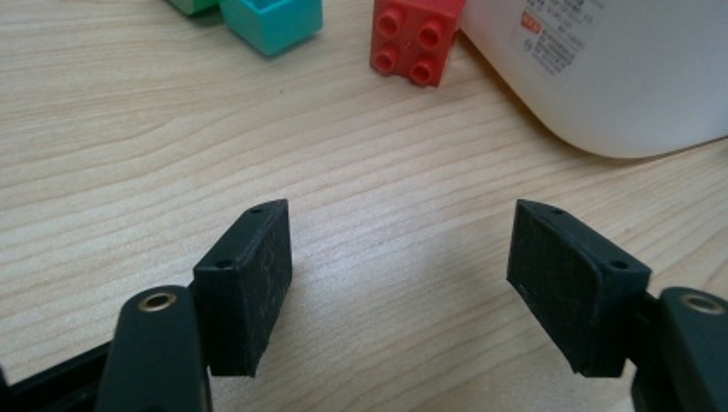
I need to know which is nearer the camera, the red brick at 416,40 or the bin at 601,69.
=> The bin.
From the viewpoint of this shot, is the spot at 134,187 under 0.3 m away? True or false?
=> True.
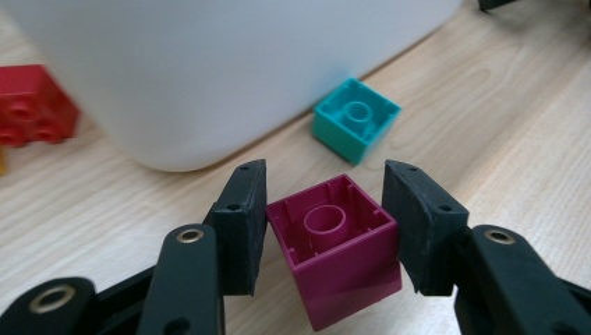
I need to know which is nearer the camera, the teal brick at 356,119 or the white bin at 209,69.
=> The white bin.
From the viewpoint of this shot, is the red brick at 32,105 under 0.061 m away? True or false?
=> False.
